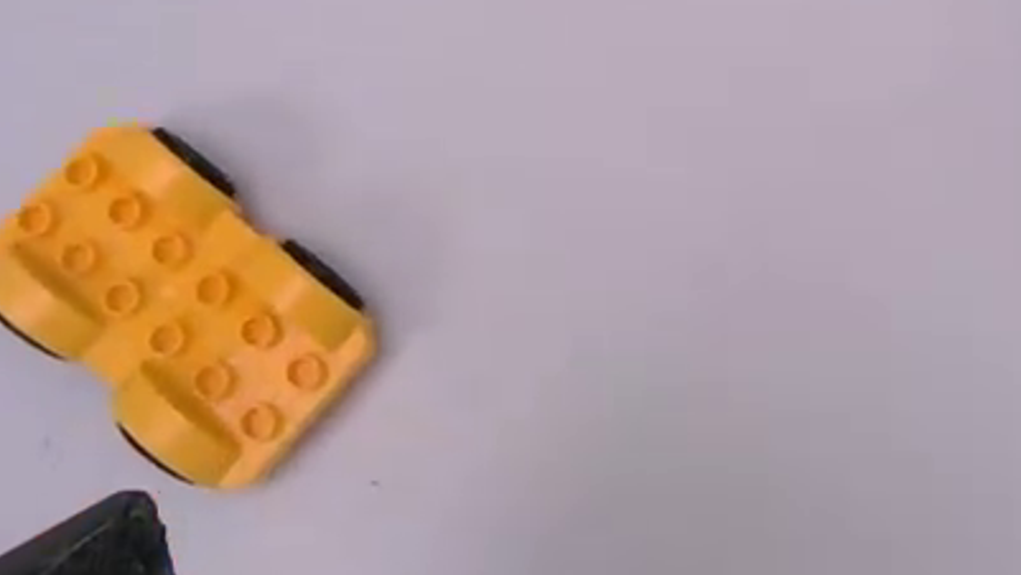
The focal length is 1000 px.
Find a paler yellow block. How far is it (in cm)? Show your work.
Location: (128, 268)
Opposite edges: (43, 185), (309, 426)
Apparent size = √((309 − 43)² + (426 − 185)²) = 359 px
True size ≈ 9.5 cm
Distance = focal length × true size / apparent size = 1000 × 9.5 / 359 = 26.5 cm
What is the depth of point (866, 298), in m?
0.281
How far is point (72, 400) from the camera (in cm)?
26.4
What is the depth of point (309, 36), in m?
0.292
